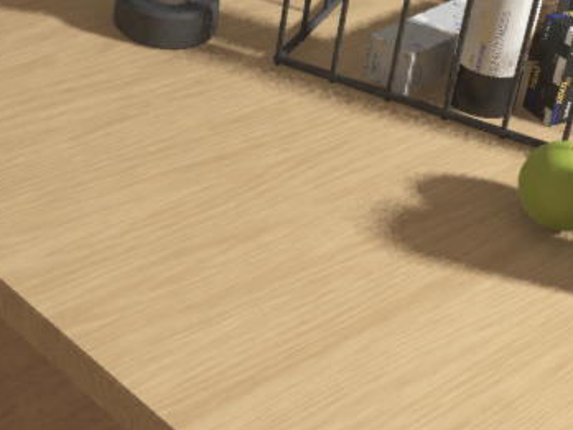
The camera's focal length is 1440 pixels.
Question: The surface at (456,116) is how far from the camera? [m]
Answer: Approximately 1.178 meters.

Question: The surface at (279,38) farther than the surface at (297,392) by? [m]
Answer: Approximately 0.331 meters.

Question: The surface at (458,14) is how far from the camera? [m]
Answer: Approximately 1.265 meters.

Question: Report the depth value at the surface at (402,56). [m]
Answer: Approximately 1.194 meters.

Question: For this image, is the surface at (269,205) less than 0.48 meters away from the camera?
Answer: Nope.

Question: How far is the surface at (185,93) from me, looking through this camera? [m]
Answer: Approximately 1.163 meters.

